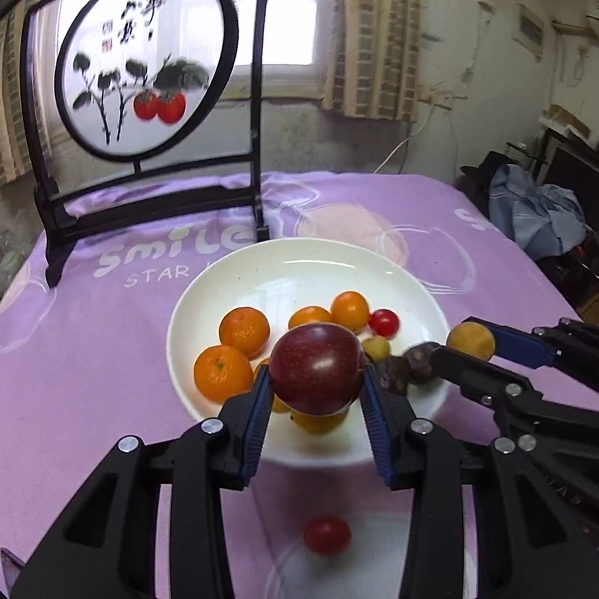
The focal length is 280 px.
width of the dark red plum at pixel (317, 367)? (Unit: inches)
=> Roughly 1.4 in.
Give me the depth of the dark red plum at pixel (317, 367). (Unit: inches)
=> Roughly 3.8 in.
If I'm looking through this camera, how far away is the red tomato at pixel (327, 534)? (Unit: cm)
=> Roughly 13.5 cm.
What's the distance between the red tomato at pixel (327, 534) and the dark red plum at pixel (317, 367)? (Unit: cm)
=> Roughly 13.1 cm.
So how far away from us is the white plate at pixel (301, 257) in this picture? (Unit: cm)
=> Roughly 32.9 cm.
